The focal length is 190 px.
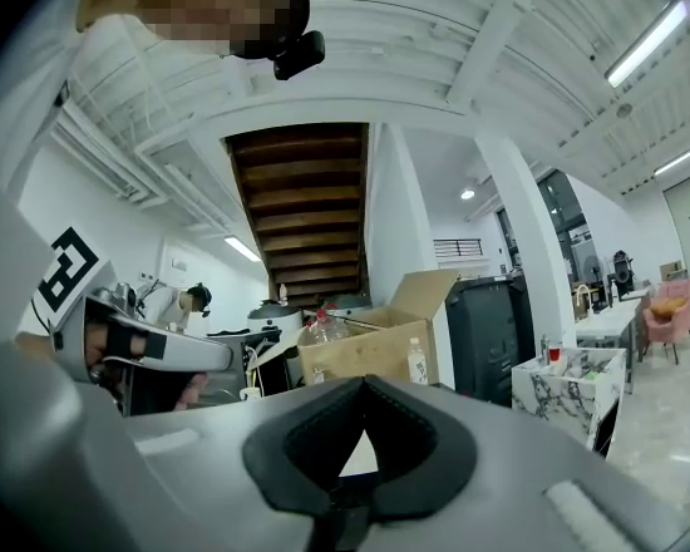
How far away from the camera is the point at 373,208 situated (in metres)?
2.17

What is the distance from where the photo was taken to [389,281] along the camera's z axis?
1.78 m

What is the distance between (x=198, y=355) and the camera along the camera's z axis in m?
0.13

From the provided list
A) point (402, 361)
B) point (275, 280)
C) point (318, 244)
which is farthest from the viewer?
point (275, 280)

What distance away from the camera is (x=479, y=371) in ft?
3.02

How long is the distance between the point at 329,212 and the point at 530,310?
7.111 feet

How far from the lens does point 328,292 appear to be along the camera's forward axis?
2.82 m

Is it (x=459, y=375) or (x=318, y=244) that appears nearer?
(x=459, y=375)

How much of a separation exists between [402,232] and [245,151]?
1.56 metres

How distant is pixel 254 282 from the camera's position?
15.066 ft

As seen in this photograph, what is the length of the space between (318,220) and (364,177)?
67.7 centimetres

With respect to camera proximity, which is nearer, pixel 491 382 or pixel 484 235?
pixel 491 382

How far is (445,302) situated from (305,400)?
1.29 metres

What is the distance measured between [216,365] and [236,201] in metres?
2.45

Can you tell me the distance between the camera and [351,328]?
111.6 cm

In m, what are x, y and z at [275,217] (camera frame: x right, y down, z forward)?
(-0.790, -0.655, 2.060)

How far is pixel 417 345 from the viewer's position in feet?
2.12

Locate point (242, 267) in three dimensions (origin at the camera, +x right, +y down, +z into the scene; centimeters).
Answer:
(-234.0, -19.2, 412.8)

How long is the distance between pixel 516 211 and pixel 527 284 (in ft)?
1.84

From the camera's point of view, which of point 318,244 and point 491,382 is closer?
point 491,382

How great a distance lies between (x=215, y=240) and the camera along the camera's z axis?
10.384 ft

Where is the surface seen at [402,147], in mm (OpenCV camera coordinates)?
(408, -971, 1228)

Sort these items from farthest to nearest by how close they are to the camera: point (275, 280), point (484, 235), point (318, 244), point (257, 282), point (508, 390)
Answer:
1. point (484, 235)
2. point (257, 282)
3. point (275, 280)
4. point (318, 244)
5. point (508, 390)
